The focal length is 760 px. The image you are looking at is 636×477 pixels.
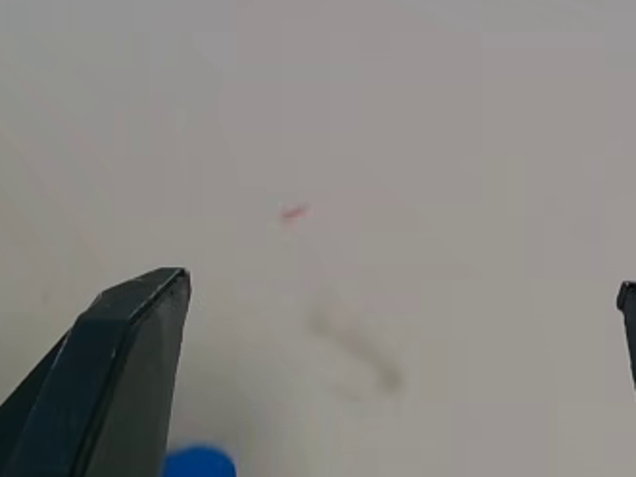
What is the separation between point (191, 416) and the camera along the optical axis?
0.629ft

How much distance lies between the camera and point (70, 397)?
0.282ft

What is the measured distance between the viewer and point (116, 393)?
8.8 cm

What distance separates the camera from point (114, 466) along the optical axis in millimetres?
87
